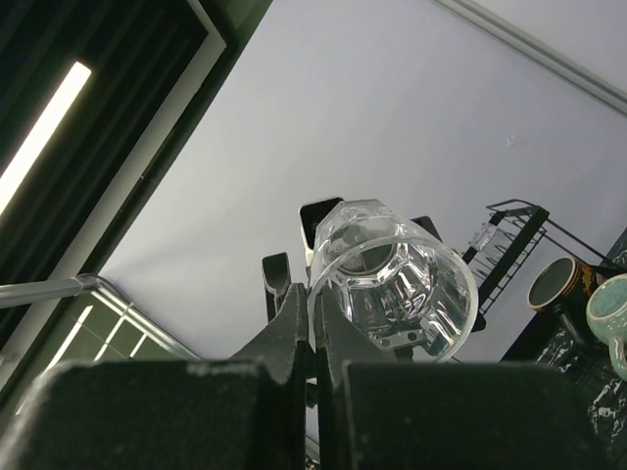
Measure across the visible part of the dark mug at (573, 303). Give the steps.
True span ≈ 8.9 cm
Edge pixels: (560, 321), (597, 274)
Span in the image = √((597 − 560)² + (321 − 274)²) = 60 px
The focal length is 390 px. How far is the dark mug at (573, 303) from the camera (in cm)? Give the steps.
Depth = focal length × true span / span in the image = 390 × 8.9 / 60 = 57.9 cm
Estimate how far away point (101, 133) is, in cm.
218.9
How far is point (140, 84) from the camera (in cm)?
224.1
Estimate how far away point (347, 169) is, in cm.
89.7
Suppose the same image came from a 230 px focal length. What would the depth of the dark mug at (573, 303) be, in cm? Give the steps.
Depth = focal length × true span / span in the image = 230 × 8.9 / 60 = 34.1 cm
